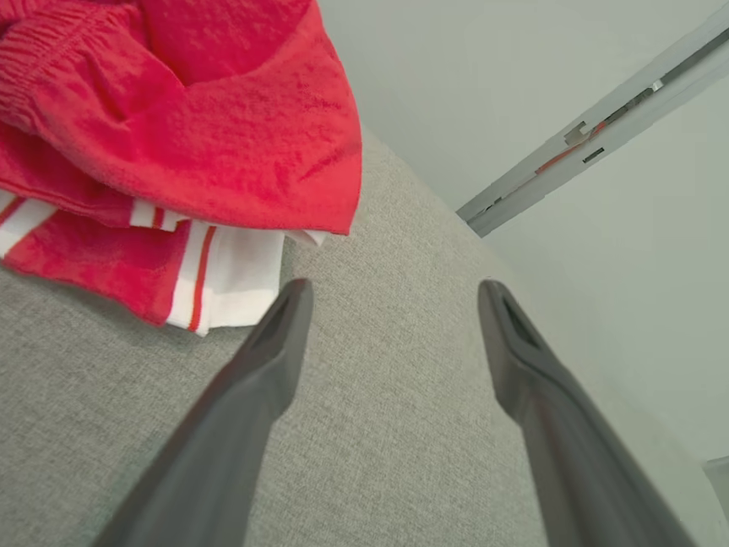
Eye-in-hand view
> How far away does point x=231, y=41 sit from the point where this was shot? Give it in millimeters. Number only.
166
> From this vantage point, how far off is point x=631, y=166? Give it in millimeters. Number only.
624
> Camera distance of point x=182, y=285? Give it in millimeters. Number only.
167
